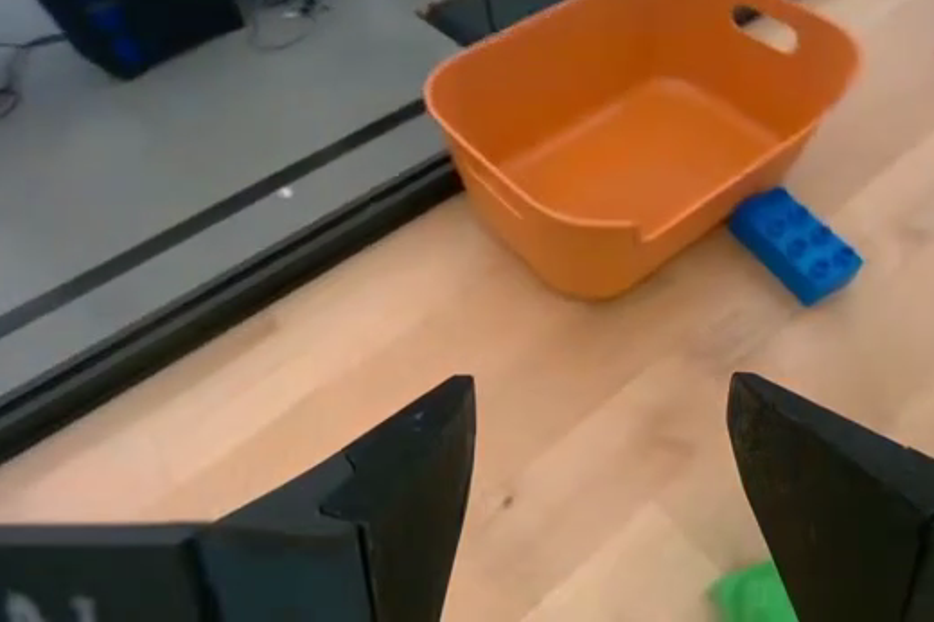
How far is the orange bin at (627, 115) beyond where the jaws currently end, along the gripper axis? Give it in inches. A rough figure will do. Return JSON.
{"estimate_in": 12}

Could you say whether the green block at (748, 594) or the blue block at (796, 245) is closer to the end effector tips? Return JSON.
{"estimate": "green block"}

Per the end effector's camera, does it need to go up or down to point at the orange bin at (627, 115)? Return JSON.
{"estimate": "up"}

